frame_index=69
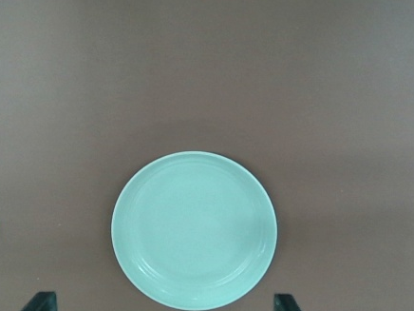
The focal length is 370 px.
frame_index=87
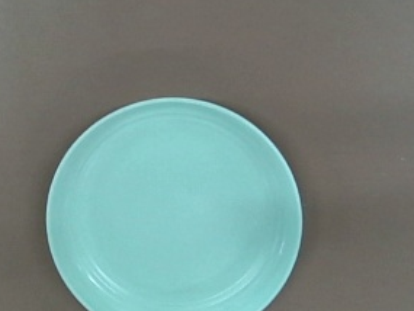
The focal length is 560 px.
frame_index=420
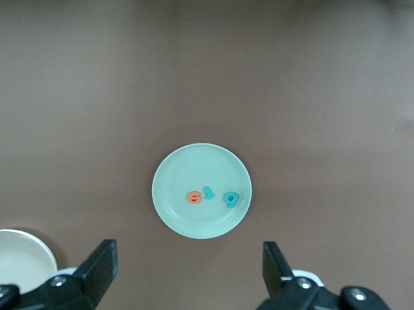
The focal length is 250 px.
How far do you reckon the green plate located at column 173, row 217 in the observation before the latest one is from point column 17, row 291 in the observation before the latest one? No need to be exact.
around 151 mm
